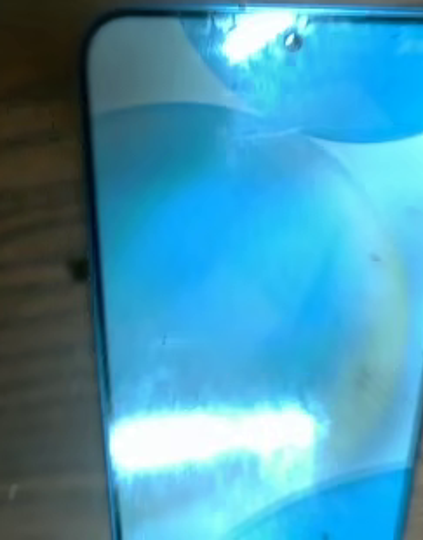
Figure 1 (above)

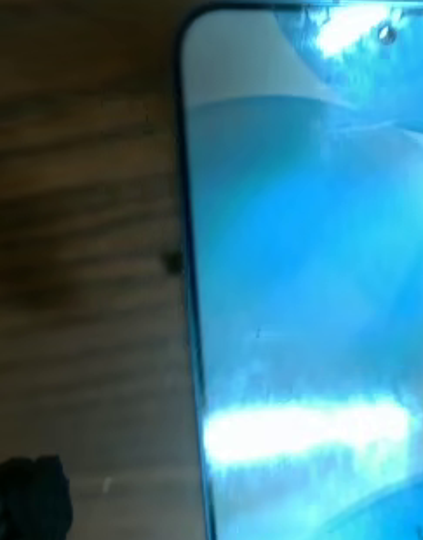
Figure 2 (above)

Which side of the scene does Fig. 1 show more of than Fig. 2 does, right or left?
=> Right
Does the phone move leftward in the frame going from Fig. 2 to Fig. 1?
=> Yes
